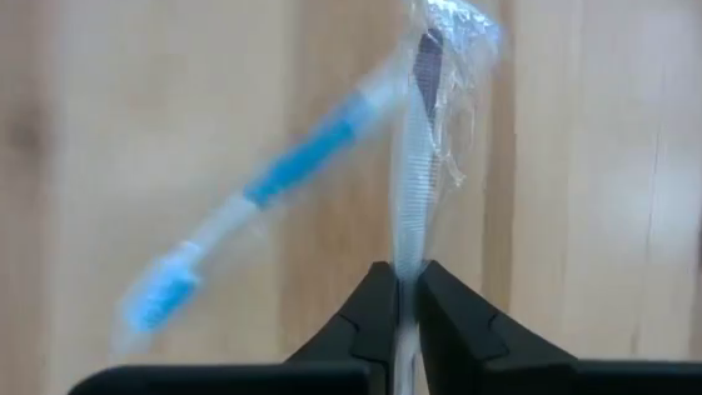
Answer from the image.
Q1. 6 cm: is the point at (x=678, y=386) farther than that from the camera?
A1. no

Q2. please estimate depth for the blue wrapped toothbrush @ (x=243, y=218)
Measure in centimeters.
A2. 16.6 cm

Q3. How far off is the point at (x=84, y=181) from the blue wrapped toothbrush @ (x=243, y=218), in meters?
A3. 0.061 m

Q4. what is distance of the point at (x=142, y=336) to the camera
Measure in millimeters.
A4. 164 mm

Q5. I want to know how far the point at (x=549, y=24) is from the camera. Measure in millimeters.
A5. 182 mm

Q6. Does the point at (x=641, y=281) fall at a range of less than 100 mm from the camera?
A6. no

